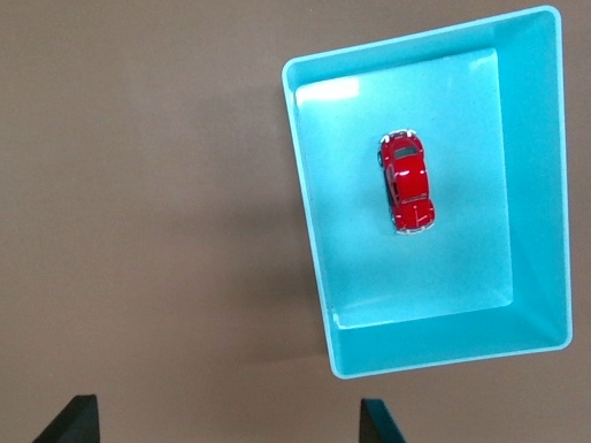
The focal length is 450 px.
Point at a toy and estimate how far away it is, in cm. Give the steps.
Location: (406, 182)
Edges: (397, 131), (417, 229)
Span in pixels = √((417 - 397)² + (229 - 131)²) = 100 px
Real span ≈ 11.1 cm
Depth = focal length × real span / span in pixels = 450 × 11.1 / 100 = 50.0 cm
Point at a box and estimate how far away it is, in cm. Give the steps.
Location: (542, 200)
Edges: (307, 219), (566, 175)
Span in pixels = √((566 - 307)² + (219 - 175)²) = 263 px
Real span ≈ 26.0 cm
Depth = focal length × real span / span in pixels = 450 × 26.0 / 263 = 44.5 cm
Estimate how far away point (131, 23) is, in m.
0.491
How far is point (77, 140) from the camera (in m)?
0.525
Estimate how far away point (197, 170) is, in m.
0.524
